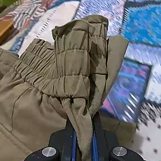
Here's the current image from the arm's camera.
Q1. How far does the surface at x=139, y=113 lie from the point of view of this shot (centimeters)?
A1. Roughly 26.3 centimeters.

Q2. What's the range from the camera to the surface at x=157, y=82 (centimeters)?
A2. Roughly 28.3 centimeters.

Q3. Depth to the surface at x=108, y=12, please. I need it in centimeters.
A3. Roughly 52.6 centimeters.

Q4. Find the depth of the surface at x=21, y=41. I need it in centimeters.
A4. Roughly 59.2 centimeters.

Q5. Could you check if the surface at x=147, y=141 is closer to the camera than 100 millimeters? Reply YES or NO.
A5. NO.

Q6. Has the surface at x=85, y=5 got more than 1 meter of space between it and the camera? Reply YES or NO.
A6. NO.

